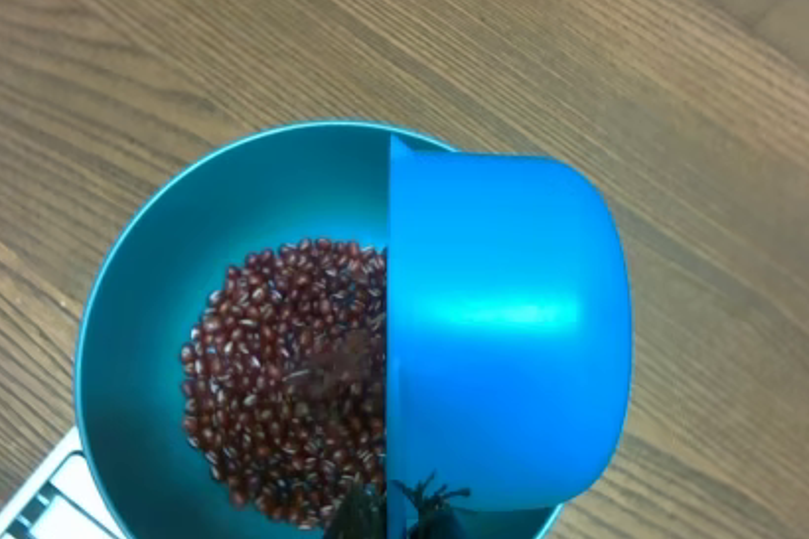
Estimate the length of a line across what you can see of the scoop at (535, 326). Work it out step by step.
True size ~ 4.2 cm
Edge pixels: (389, 326), (630, 326)
Size in the image = 630 - 389 = 241 px
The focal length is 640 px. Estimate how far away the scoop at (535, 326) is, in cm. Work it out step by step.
Distance = focal length * true size / size in the image = 640 * 4.2 / 241 = 11.2 cm
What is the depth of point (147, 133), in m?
0.322
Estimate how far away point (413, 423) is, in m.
0.105
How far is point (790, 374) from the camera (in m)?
0.348
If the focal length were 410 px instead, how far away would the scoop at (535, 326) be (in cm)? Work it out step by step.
Distance = focal length * true size / size in the image = 410 * 4.2 / 241 = 7.1 cm
